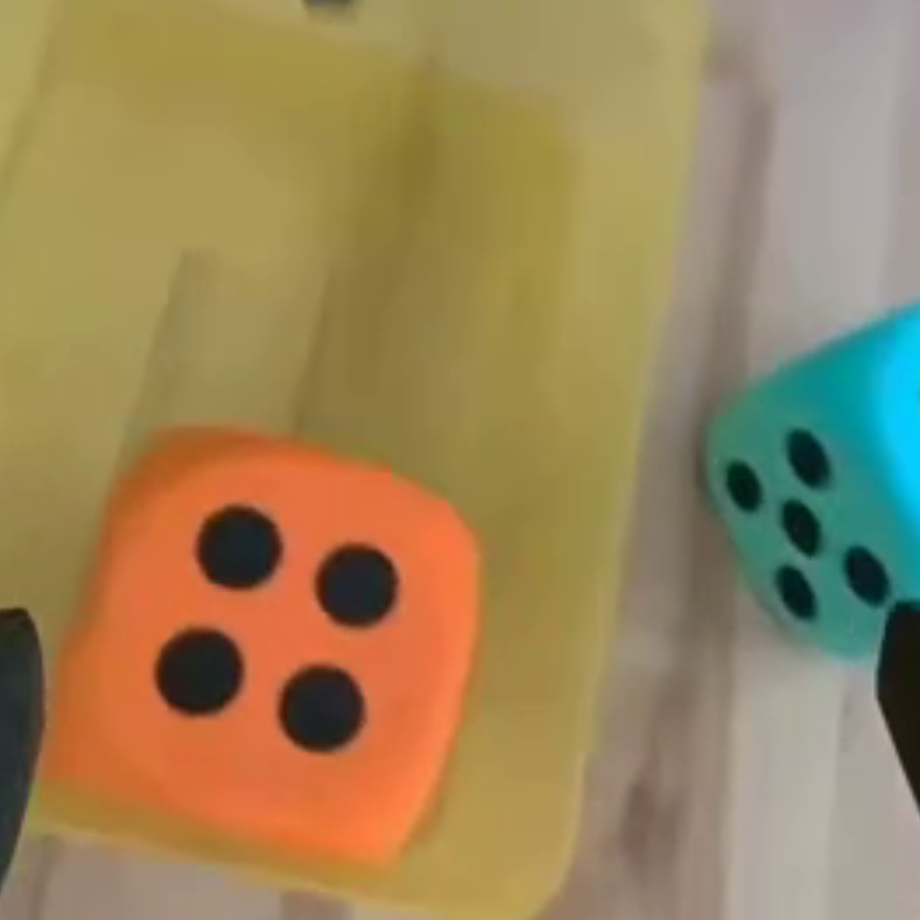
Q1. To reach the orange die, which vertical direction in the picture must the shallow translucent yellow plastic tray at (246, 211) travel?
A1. down

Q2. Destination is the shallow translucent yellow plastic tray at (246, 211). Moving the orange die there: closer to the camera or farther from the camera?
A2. farther

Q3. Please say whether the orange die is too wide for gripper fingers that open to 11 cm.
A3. no

